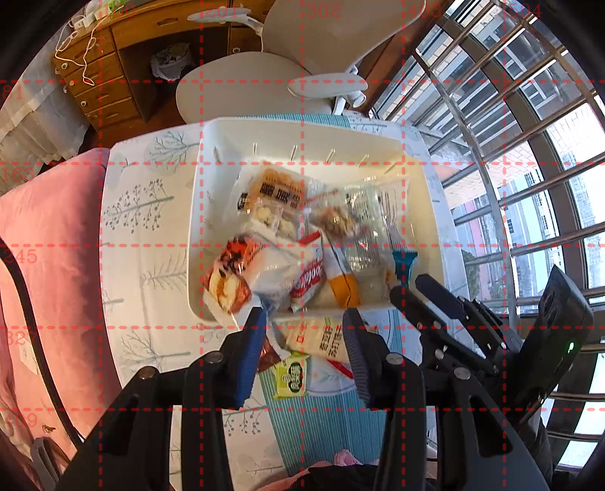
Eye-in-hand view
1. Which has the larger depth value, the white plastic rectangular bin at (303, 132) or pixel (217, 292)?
the white plastic rectangular bin at (303, 132)
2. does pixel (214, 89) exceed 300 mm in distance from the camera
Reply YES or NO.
YES
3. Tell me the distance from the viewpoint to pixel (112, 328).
about 250 mm
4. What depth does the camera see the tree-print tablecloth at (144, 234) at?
about 287 mm
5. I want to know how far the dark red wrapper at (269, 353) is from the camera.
about 277 mm
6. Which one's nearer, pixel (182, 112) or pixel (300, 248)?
pixel (300, 248)
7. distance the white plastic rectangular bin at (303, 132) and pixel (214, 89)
about 530 mm
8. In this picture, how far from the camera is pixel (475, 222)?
about 494 mm
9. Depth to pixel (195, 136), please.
about 330 mm
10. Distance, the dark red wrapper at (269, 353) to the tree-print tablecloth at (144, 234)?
about 247 mm
